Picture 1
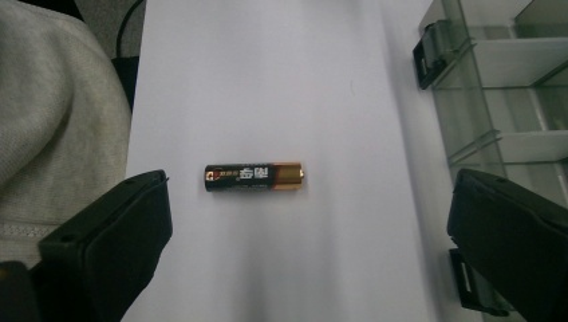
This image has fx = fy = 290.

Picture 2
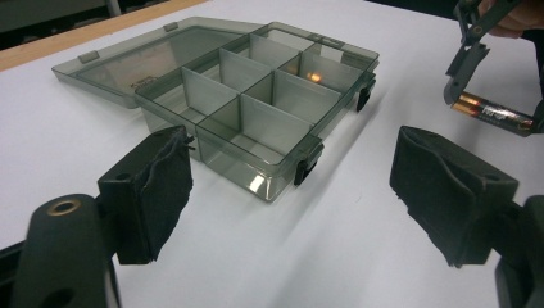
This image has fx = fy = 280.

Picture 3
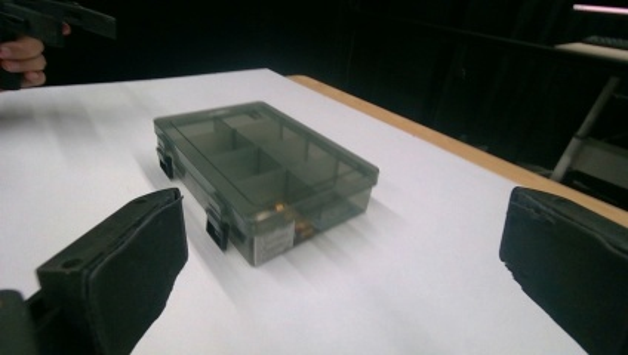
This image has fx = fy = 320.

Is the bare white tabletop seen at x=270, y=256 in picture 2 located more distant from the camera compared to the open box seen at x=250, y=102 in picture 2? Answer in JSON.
{"answer": false}
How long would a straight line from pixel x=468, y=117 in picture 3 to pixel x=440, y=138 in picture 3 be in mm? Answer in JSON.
{"answer_mm": 1650}
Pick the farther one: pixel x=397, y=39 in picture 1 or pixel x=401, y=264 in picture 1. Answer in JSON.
{"answer": "pixel x=397, y=39 in picture 1"}
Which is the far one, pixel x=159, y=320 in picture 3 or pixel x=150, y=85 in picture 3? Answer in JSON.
{"answer": "pixel x=150, y=85 in picture 3"}
